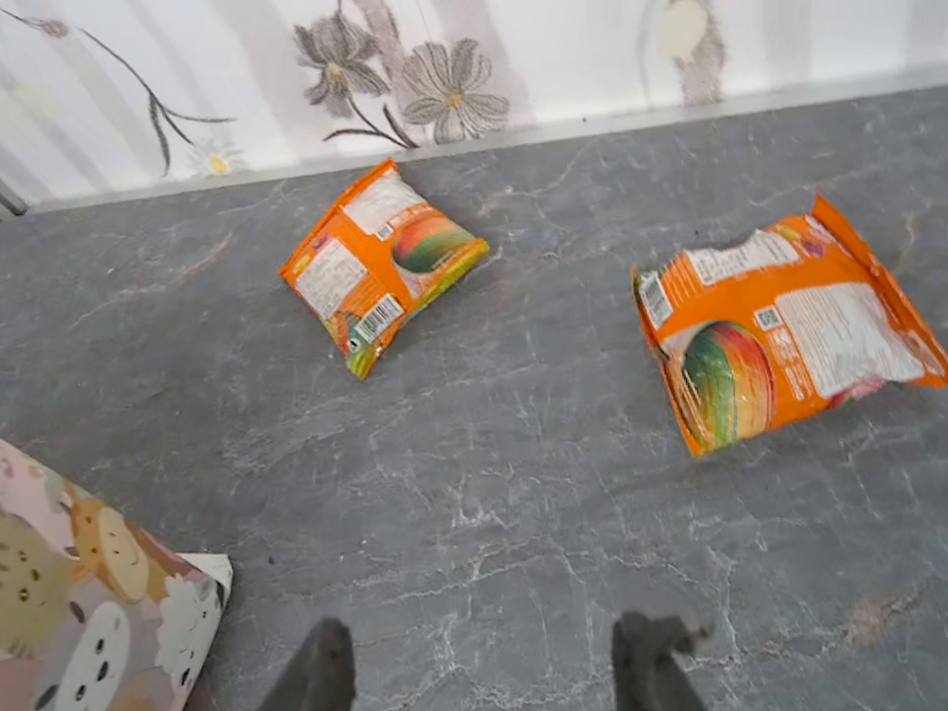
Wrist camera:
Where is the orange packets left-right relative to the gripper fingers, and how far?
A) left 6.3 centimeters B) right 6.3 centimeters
A) left 6.3 centimeters
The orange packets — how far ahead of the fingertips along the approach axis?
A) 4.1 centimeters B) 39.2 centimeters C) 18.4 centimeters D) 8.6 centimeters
B) 39.2 centimeters
